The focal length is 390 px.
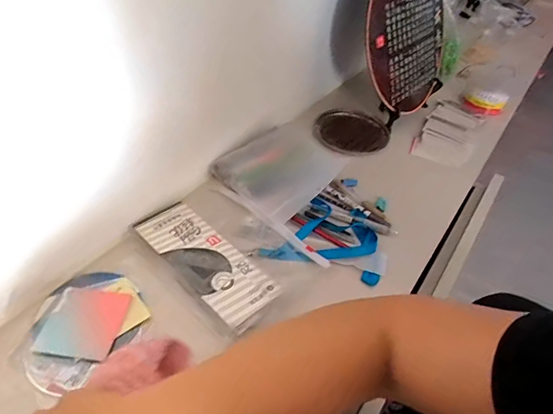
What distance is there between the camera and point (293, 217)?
0.575m

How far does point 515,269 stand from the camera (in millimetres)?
1202

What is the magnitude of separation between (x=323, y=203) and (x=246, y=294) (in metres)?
0.204

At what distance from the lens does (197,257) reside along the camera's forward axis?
500mm

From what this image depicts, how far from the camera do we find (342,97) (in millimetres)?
851

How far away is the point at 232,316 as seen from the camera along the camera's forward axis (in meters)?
0.441

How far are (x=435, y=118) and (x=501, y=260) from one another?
0.687 metres

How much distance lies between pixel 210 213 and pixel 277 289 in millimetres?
177

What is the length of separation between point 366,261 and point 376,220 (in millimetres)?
85

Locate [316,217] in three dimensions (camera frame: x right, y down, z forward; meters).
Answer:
(0.060, 0.016, 0.588)

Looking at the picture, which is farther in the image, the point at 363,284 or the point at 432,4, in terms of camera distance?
the point at 432,4

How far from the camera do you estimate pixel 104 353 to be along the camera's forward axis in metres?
0.419

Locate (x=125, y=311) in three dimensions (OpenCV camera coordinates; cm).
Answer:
(-17.4, 12.0, 45.2)

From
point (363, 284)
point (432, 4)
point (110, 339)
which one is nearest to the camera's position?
point (110, 339)

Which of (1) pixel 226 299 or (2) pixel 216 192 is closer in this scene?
(1) pixel 226 299

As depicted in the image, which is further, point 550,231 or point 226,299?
point 550,231

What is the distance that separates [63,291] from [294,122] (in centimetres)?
45.6

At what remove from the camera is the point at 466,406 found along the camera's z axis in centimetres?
26.2

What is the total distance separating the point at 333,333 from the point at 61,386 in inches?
11.22

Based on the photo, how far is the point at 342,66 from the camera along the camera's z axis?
104.2 centimetres

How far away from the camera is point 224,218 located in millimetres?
575

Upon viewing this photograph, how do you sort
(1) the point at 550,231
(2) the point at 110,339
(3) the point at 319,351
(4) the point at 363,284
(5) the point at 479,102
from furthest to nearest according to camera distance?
(1) the point at 550,231, (5) the point at 479,102, (4) the point at 363,284, (2) the point at 110,339, (3) the point at 319,351

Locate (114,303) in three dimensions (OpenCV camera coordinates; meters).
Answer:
(-0.188, 0.112, 0.455)
